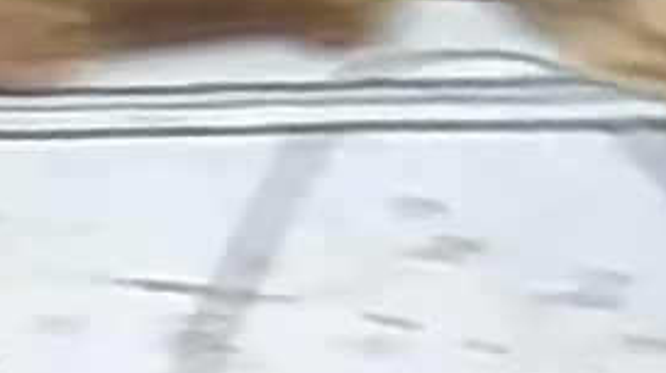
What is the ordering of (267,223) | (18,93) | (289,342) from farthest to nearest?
(18,93) → (267,223) → (289,342)

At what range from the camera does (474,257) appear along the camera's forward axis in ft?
2.465

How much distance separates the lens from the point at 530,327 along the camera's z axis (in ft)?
2.339

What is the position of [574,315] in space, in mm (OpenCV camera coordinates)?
(106, 57, 728)

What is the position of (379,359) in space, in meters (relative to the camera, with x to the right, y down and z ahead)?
(0.019, 0.073, 0.684)

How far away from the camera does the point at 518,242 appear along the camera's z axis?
765 millimetres

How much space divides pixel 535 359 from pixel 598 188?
0.156m

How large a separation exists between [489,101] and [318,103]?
0.105 m

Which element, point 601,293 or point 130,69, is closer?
point 601,293

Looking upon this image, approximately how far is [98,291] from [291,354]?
91 mm

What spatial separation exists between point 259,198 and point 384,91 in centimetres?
15.0

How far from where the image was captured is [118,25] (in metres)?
0.883

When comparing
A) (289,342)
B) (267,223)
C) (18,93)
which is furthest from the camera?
(18,93)

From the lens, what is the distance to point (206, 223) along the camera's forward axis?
0.753 metres

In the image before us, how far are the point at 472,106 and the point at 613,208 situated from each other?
12.1 cm

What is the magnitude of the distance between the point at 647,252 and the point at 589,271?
40 millimetres

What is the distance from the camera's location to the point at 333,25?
0.918 m

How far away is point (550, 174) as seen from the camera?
32.55 inches

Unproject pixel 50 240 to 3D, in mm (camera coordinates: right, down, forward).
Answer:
(-129, 25, 721)

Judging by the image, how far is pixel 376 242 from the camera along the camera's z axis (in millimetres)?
751

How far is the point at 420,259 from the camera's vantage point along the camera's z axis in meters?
0.743

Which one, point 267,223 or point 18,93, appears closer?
point 267,223
